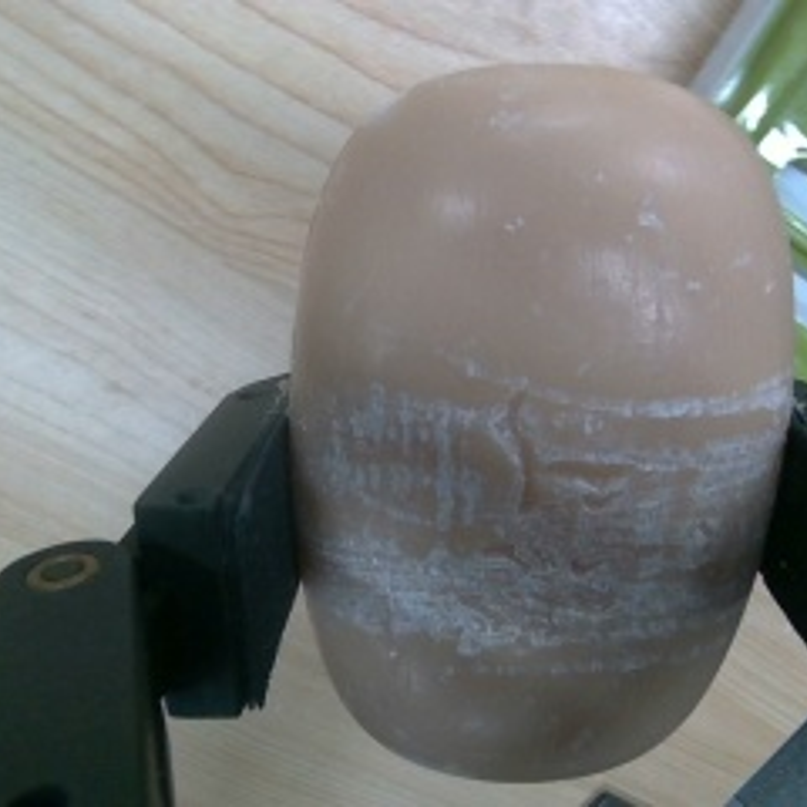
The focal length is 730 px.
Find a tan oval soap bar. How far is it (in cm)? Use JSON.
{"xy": [539, 361], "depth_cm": 6.9}
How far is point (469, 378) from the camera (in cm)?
7.0
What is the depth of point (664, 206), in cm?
6.8
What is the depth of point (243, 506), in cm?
7.1
